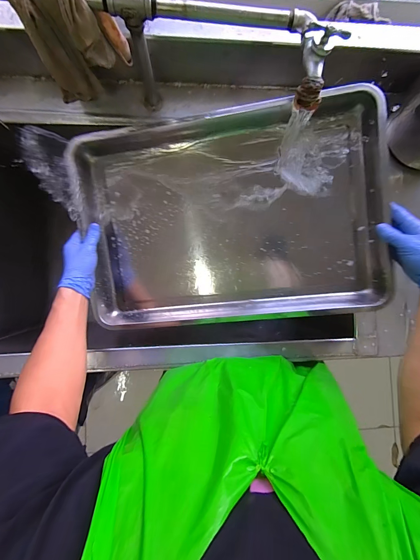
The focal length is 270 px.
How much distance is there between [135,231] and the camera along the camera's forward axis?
602mm

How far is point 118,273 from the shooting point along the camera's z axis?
623mm

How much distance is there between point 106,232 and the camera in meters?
0.605

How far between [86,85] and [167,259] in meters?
0.349

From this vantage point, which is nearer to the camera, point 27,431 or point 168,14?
point 27,431

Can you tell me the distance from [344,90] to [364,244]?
0.270m

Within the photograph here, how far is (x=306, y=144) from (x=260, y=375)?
423 millimetres

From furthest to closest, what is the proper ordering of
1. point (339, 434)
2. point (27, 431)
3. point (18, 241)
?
point (18, 241) > point (27, 431) > point (339, 434)

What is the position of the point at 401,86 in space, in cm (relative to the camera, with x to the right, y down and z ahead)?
(40.8, -41.3, 54.5)

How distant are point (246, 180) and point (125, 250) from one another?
0.300 meters

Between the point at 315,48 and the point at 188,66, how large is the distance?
11.22 inches

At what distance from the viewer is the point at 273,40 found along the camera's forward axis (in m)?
0.469

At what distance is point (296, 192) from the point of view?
52.6cm

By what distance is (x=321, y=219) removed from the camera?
0.524 metres

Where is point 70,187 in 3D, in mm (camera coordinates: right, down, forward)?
(-275, -186, 553)

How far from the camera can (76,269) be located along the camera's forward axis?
528 millimetres

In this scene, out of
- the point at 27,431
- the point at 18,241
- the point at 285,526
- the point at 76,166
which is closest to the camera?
the point at 285,526

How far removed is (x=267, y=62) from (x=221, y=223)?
331mm

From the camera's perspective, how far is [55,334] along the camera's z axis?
1.512 ft

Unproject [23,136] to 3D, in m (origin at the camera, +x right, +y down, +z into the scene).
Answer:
(-0.330, -0.257, 0.496)

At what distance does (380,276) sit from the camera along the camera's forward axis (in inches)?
19.39

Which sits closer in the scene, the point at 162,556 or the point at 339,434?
the point at 162,556

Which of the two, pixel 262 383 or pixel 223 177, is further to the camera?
pixel 223 177
